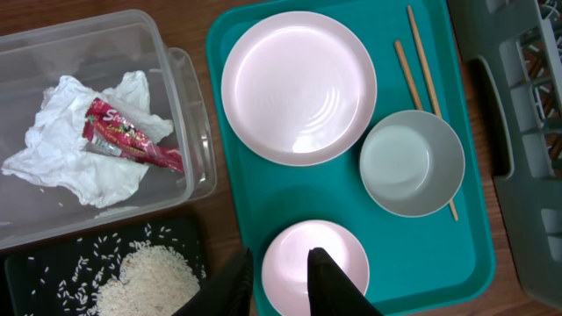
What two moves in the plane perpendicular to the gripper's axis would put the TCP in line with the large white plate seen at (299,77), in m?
About 0.022 m to the right and 0.005 m up.
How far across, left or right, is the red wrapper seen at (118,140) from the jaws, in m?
About 0.177 m to the left, I think.
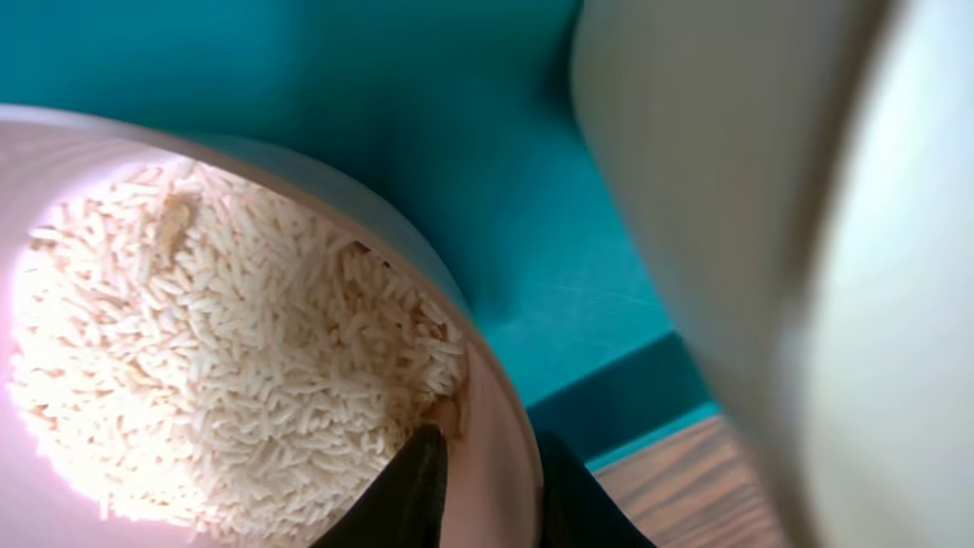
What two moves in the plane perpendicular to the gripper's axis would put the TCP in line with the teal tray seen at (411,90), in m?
About 0.014 m to the left and 0.062 m up.
